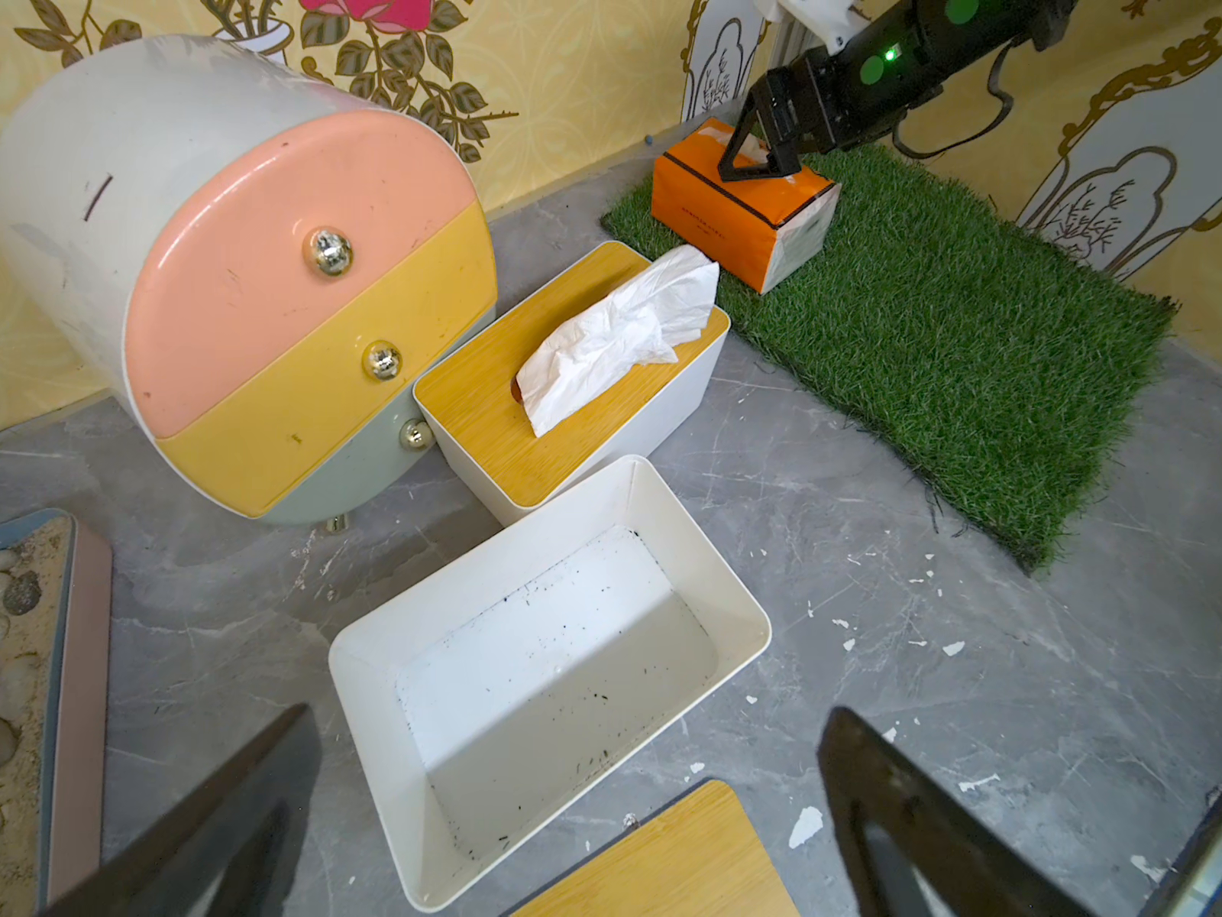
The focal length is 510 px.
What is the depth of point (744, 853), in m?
0.296
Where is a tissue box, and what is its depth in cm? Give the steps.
Pixel: (758, 224)
Edge pixels: (656, 161), (819, 249)
Apparent size = sqrt((819 - 656)^2 + (249 - 161)^2) = 185 px
Real size: about 17.9 cm
Depth = focal length * real size / apparent size = 510 * 17.9 / 185 = 49.3 cm
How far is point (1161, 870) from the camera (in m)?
0.291
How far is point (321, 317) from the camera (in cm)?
27.0
